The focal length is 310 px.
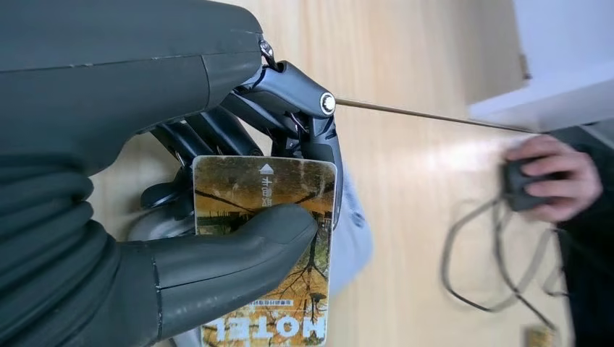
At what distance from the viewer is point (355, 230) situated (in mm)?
213

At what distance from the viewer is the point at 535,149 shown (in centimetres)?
37.9

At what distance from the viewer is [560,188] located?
14.26 inches

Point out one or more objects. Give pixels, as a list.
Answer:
- yellow-brown printed hotel card (285, 288)

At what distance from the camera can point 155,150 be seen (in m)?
0.168

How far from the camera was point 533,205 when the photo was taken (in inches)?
14.93

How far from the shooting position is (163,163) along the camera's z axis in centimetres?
16.9
